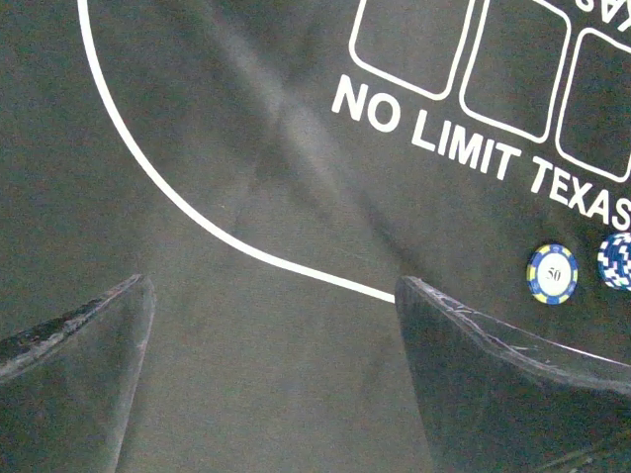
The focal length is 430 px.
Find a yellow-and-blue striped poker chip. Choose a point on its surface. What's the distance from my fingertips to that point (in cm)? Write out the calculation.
Where the fingertips would meet: at (269, 287), depth ≈ 14.9 cm
Yellow-and-blue striped poker chip: at (552, 267), depth ≈ 28.1 cm
Forward = object depth - fingertip depth = 28.1 - 14.9 = 13.2 cm
Right of the fingertips ≈ 18.6 cm
Down from the fingertips ≈ 0.3 cm
Straight-line distance = √(forward² + right² + down²) = √(13.2² + 18.6² + 0.3²) = 22.8 cm
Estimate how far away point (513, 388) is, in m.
0.075
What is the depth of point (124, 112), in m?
0.213
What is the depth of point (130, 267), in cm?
21.5
